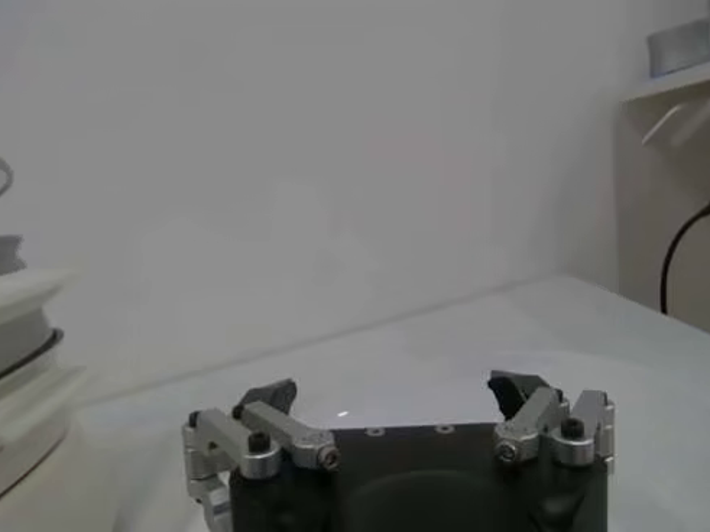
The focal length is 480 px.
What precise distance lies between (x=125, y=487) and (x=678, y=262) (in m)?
0.69

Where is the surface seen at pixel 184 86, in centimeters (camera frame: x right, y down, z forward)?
(-20.7, -21.8, 58.6)

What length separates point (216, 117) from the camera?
1.947ft

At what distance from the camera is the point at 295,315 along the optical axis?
0.65 m

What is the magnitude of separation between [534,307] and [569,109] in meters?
0.25

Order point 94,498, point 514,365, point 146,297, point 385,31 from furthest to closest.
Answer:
1. point 146,297
2. point 385,31
3. point 514,365
4. point 94,498

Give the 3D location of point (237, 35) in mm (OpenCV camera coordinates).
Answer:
(-139, -273, 572)

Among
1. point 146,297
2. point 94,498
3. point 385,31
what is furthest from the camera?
point 146,297

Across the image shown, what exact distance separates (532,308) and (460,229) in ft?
0.47

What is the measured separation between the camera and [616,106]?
585 millimetres

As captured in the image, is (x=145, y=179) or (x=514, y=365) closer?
(x=514, y=365)

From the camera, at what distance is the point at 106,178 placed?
606mm

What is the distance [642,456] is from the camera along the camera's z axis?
10.45 inches

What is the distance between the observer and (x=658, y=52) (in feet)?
1.73

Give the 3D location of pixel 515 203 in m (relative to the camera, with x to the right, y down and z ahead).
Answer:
(0.209, -0.081, 0.614)

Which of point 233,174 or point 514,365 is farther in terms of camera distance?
point 233,174

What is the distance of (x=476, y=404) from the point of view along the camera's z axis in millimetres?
379

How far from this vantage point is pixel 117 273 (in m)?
0.63

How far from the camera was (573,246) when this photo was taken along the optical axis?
0.62m

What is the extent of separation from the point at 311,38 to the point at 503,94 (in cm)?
24.3

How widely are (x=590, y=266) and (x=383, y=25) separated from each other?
40.8 centimetres

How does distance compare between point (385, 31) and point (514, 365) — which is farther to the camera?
point (385, 31)
